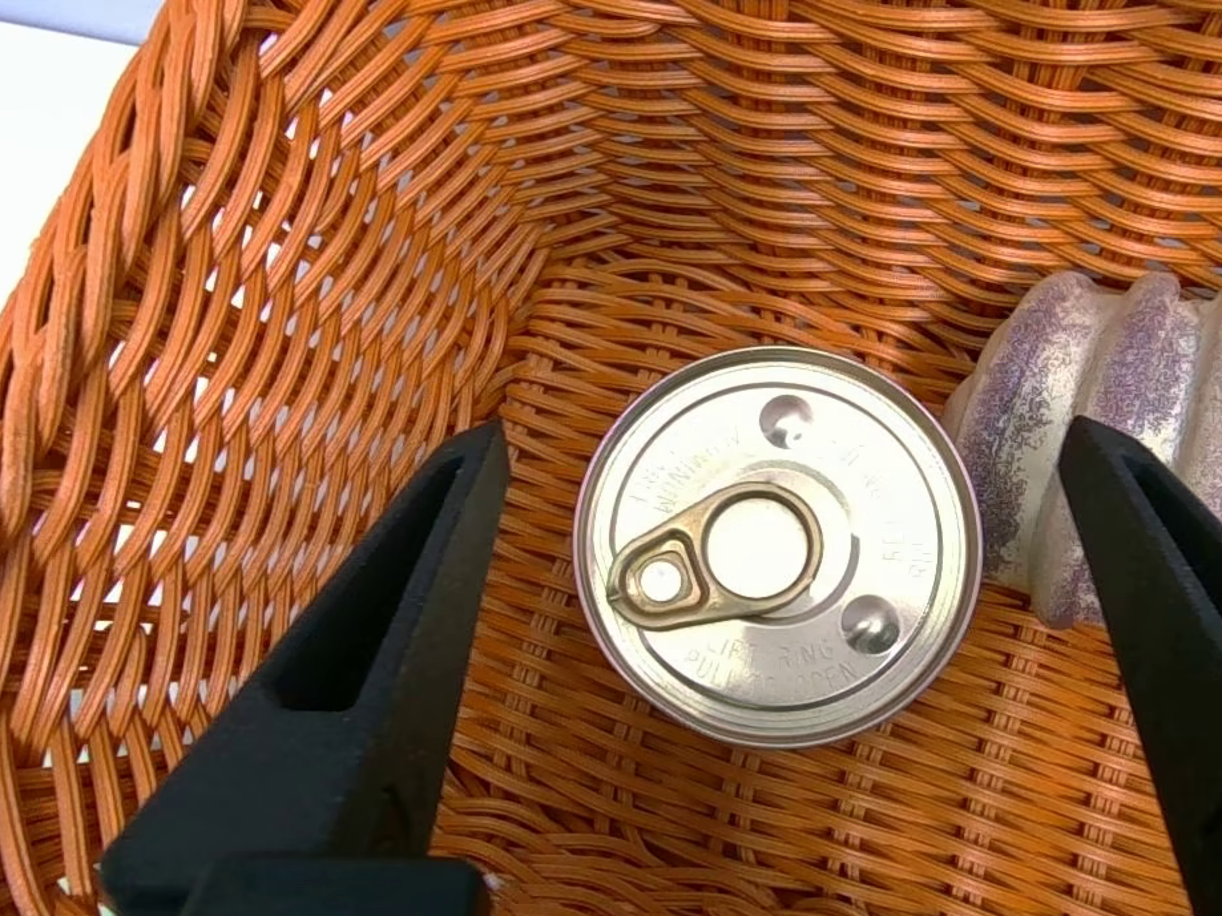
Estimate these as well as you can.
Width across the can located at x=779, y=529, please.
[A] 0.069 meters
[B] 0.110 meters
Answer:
[A]
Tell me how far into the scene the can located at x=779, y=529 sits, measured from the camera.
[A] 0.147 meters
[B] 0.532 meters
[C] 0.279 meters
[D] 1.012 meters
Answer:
[A]
